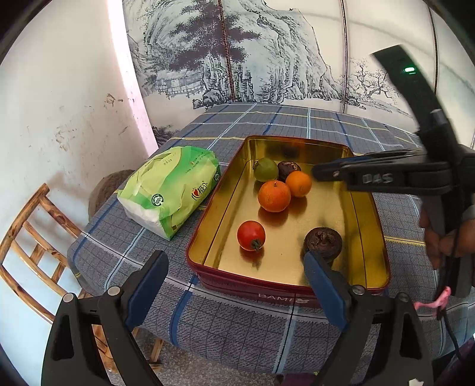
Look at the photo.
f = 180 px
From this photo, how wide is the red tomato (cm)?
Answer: 2.9
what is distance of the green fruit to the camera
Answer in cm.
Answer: 25.5
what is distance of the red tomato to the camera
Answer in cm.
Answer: 17.5
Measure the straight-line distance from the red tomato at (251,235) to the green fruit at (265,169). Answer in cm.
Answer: 11.5
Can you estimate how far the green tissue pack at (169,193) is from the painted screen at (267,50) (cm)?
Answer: 70.6
